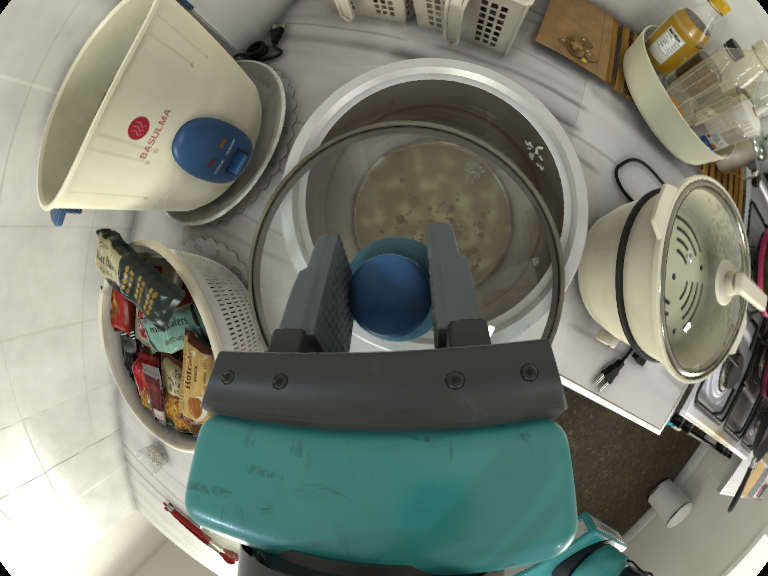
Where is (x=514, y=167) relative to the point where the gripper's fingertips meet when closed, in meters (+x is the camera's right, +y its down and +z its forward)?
(0.078, -0.061, 0.020)

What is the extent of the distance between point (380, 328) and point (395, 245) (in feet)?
0.157

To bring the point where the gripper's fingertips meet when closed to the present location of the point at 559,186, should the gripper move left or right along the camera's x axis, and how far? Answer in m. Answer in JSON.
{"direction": "right", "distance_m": 0.138}

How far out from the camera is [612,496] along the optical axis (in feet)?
3.677

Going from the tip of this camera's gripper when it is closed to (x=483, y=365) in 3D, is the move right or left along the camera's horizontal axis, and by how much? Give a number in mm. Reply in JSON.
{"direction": "right", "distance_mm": 21}

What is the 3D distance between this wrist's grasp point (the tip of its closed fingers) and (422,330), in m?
0.044

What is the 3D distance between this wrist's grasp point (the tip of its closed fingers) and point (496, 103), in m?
0.180

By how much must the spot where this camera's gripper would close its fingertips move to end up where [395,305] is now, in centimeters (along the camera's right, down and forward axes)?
(0.3, 2.0, -1.2)

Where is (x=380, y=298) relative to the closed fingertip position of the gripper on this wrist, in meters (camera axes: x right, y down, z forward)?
(-0.004, 0.017, -0.012)

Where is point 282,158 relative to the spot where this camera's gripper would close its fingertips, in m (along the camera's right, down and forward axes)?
(-0.140, -0.163, 0.211)

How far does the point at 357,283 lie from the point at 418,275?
1.03 inches

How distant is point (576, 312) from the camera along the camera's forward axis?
0.308m

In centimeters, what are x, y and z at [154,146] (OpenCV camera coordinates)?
(-20.5, -12.7, 17.3)

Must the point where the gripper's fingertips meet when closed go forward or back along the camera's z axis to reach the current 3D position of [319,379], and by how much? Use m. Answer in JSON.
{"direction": "back", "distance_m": 0.065}

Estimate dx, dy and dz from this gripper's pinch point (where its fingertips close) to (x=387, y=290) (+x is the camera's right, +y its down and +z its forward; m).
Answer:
(-0.001, 0.014, -0.012)

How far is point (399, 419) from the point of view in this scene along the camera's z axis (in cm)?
5.6

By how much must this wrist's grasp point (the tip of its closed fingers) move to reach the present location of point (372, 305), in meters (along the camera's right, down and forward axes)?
(-0.007, 0.020, -0.010)

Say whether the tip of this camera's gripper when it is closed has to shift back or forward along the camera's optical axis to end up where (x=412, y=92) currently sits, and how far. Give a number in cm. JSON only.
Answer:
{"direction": "forward", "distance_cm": 7.7}

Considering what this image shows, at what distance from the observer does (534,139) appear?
19.2 centimetres
